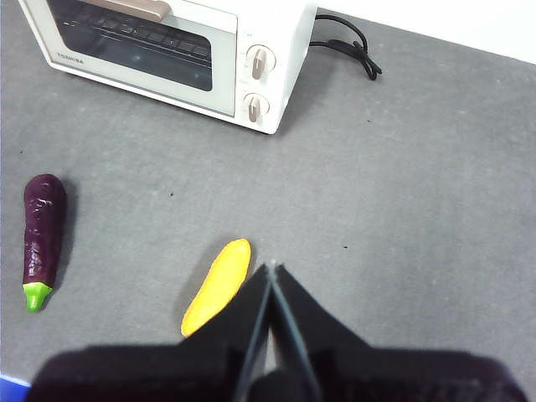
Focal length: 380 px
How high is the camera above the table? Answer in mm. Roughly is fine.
455
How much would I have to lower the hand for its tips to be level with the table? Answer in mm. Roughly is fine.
327
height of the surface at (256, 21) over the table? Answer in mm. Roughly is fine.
198
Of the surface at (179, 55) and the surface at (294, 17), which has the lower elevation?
surface at (179, 55)
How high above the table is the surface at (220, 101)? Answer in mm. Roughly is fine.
58
